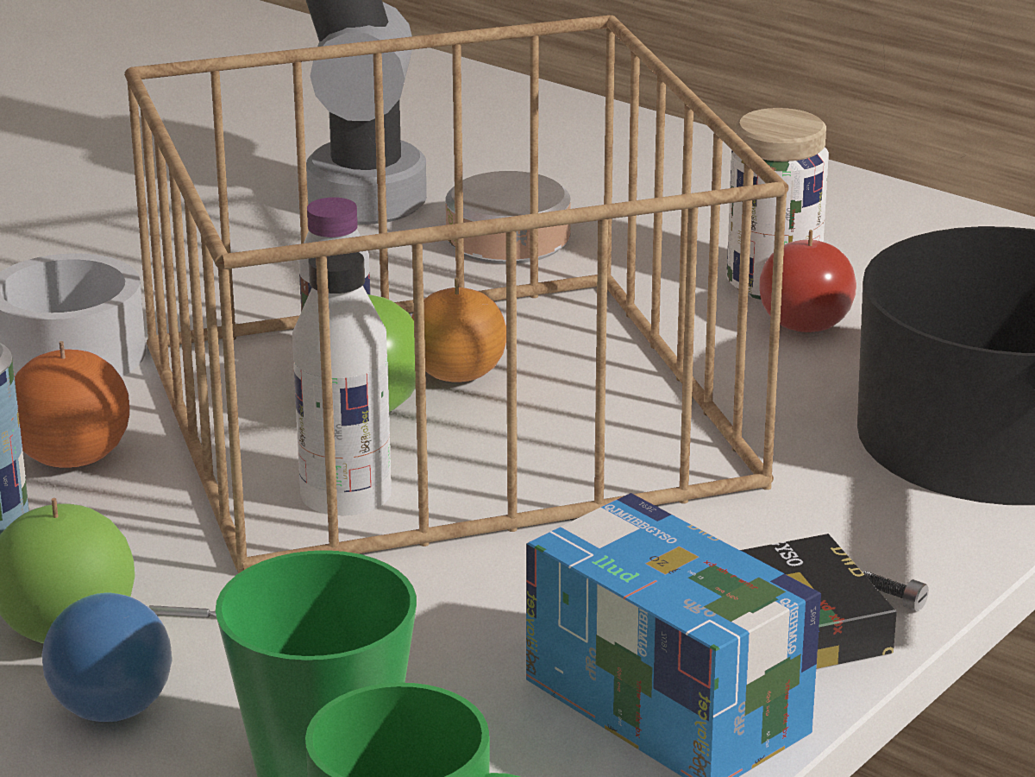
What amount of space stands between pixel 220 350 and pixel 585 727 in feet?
1.50

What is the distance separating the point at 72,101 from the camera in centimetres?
193.1

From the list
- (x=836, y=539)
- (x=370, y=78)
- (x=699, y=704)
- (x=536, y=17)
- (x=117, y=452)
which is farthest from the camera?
(x=536, y=17)

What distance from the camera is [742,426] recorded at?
146.5 cm

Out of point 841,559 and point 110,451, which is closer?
point 841,559

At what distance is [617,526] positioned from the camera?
3.965ft

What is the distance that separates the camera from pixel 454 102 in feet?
5.05

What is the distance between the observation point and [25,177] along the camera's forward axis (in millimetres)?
1799

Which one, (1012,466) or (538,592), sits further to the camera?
(1012,466)

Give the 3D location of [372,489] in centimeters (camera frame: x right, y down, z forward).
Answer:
(-8.0, 5.6, 137.5)

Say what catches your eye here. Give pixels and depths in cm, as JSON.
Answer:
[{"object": "cup", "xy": [310, 623], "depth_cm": 117.9}, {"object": "ball", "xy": [107, 657], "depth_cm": 116.8}]

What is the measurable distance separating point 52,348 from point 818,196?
49.0 cm

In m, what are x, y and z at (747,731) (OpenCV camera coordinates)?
(0.107, 0.159, 1.154)

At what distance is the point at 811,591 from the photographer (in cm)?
115.6

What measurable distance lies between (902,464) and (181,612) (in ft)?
1.37

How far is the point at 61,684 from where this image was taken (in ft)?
3.86

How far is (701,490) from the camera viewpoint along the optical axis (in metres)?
1.39

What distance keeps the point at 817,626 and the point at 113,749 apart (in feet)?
1.11
